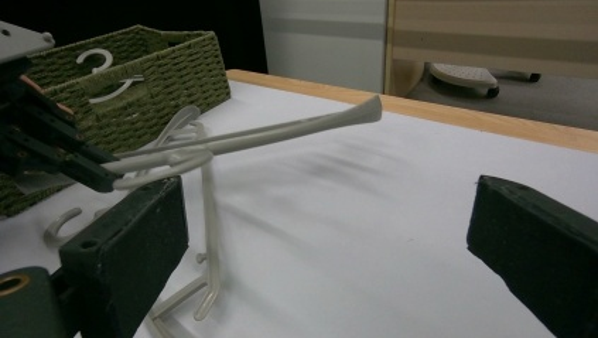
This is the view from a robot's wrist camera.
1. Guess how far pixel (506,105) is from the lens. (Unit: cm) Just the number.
158.6
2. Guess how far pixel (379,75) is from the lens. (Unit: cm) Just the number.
153.2
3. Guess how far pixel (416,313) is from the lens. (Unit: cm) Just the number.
22.6
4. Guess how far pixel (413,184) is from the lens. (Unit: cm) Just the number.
33.8
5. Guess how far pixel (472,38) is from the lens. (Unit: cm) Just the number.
123.6
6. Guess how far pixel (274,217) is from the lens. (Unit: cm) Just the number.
32.2
